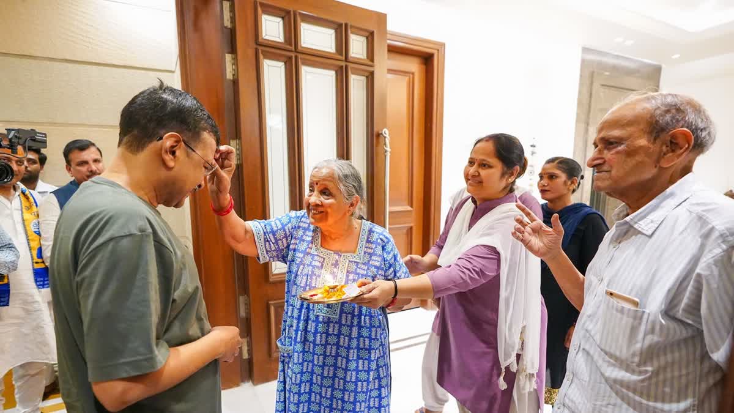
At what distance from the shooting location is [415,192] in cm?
314

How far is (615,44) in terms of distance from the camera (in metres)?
3.56

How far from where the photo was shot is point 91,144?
1.90m

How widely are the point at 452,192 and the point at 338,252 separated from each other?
224 centimetres

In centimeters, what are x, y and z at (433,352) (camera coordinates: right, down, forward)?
(34, 75, 165)

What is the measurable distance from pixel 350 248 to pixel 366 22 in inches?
66.7

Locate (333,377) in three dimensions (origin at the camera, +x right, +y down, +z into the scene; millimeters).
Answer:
(-125, 630, 1188)

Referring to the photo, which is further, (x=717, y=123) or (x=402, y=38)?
(x=717, y=123)

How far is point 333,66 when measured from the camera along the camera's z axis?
2.16 metres

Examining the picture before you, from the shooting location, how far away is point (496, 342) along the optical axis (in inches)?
53.1

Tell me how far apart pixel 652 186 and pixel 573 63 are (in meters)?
3.46

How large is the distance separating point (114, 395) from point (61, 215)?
35 cm

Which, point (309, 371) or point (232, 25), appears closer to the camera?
point (309, 371)

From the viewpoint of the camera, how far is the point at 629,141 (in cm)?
78

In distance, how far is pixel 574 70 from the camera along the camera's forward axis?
3.53m

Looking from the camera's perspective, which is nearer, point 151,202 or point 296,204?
point 151,202

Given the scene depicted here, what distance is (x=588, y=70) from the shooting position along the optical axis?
3.64 meters

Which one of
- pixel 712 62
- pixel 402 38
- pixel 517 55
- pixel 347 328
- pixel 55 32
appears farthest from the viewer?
pixel 712 62

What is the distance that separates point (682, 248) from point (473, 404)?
1051 mm

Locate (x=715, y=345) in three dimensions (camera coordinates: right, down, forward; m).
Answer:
(0.70, 0.28, 0.65)

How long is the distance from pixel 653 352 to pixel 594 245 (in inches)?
47.1

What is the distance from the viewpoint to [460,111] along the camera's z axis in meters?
3.15

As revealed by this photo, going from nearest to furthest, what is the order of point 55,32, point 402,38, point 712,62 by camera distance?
point 55,32, point 402,38, point 712,62
